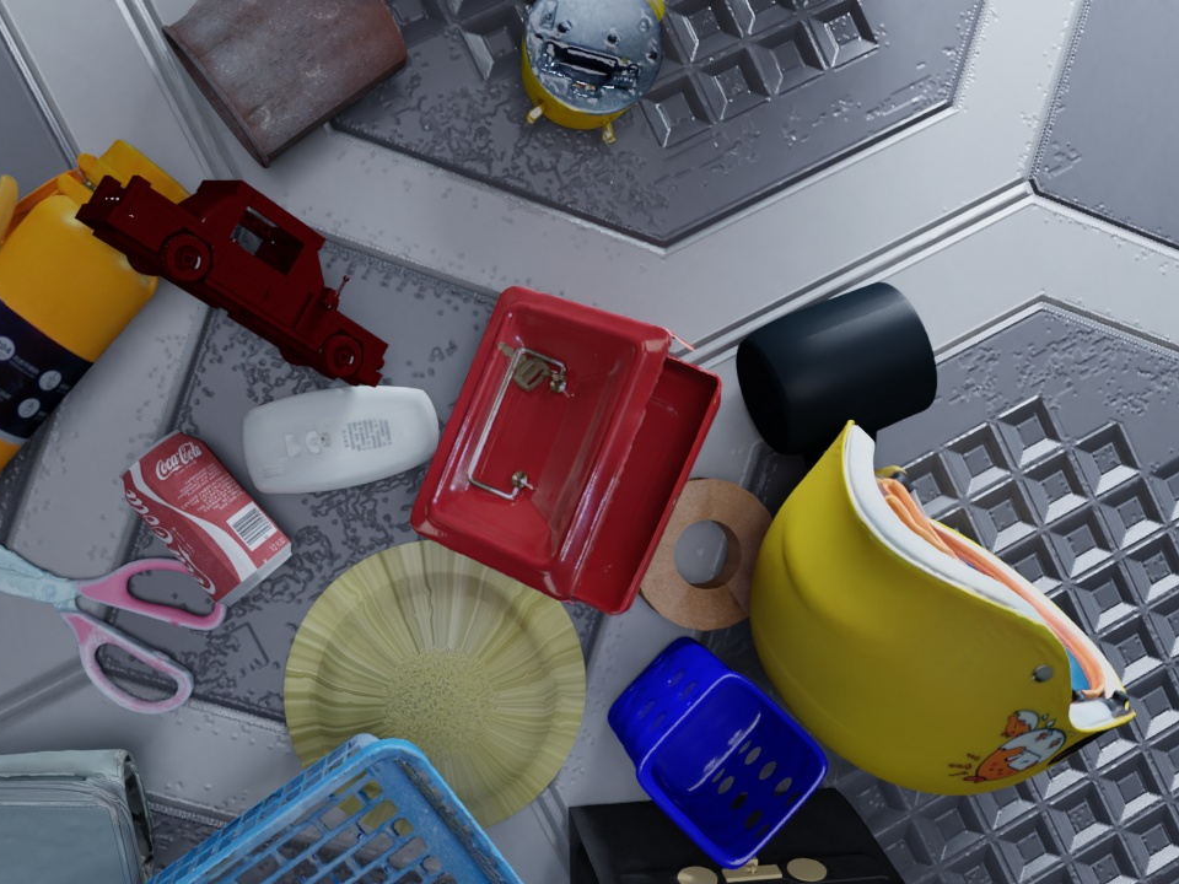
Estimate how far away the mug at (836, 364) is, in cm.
69.7
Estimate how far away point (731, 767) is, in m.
0.620
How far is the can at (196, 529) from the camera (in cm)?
64.8
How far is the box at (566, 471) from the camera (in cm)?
65.4
